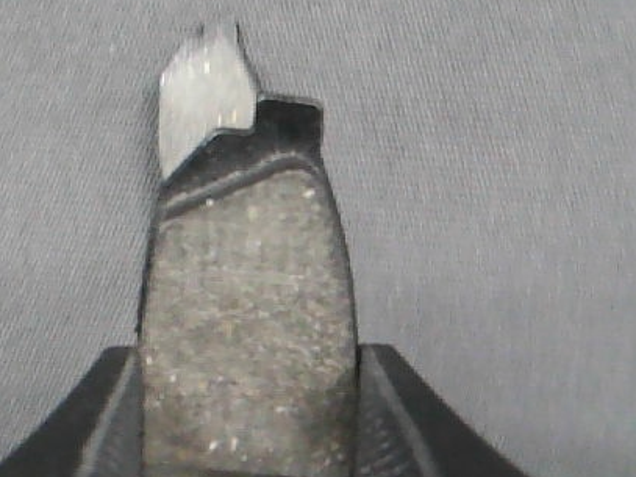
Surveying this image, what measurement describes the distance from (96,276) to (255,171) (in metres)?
0.122

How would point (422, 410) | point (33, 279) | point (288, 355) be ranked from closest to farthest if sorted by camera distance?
point (422, 410) → point (288, 355) → point (33, 279)

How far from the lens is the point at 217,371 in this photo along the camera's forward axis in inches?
4.72

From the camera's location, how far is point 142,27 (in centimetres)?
23.7

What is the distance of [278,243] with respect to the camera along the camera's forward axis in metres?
0.126

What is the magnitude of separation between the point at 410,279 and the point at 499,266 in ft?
0.088

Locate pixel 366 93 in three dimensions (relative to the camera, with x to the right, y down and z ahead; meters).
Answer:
(0.015, -0.045, 0.239)

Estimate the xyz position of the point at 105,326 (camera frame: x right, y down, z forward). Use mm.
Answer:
(-65, 27, 234)

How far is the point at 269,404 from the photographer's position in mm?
119

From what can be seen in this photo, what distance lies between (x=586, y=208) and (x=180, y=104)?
4.95 inches

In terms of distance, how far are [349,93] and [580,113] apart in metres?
0.069

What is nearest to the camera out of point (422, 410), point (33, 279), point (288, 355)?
point (422, 410)

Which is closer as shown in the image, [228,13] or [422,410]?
[422,410]

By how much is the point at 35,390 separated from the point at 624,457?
0.584 feet

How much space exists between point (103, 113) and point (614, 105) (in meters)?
0.156

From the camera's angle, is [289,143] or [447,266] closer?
[289,143]

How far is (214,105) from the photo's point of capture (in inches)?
8.61

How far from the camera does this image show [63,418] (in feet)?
0.307

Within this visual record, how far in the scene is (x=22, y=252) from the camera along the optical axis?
0.769 feet

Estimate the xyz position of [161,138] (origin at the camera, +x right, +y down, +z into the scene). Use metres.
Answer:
(-0.047, -0.030, 0.229)

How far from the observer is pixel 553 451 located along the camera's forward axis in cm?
24.0

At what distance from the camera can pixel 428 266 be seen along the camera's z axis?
0.239 meters

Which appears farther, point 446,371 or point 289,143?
point 446,371
